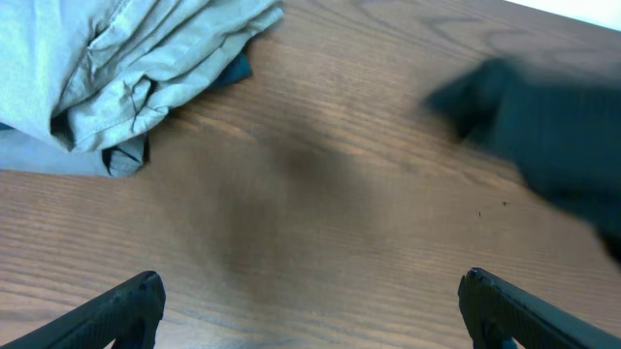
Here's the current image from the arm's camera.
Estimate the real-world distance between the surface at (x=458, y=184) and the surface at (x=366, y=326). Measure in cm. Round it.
The actual distance between the surface at (x=458, y=184) and the surface at (x=366, y=326) is close to 19 centimeters.
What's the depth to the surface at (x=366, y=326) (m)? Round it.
The surface at (x=366, y=326) lies at roughly 0.28 meters from the camera.
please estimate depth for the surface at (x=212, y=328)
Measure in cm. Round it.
The surface at (x=212, y=328) appears at a camera distance of 26 centimeters.
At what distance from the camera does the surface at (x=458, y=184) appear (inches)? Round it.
The surface at (x=458, y=184) is at a depth of 14 inches.
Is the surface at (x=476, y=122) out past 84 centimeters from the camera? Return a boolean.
False
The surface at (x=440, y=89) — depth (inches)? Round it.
From the lens, the surface at (x=440, y=89) is about 16 inches away.
